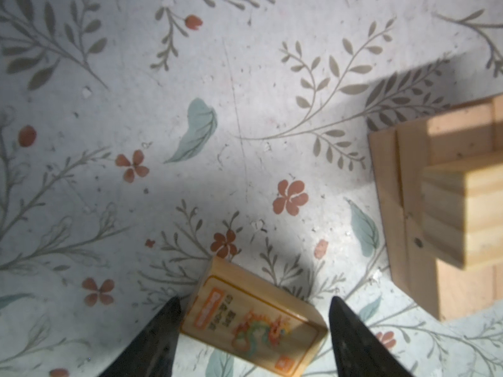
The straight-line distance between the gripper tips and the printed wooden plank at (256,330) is 0.3 in.
